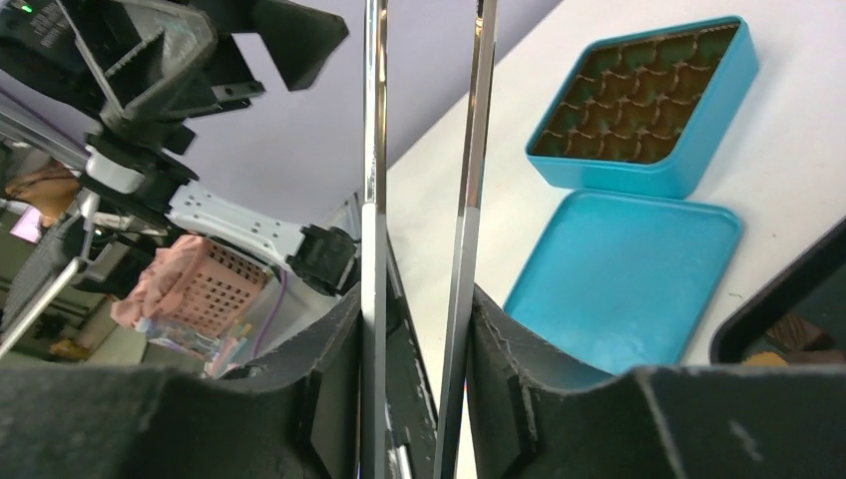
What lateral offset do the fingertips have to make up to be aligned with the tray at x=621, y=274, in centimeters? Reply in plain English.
19.6 cm to the right to line up with the tray at x=621, y=274.

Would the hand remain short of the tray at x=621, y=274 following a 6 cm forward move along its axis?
Yes.

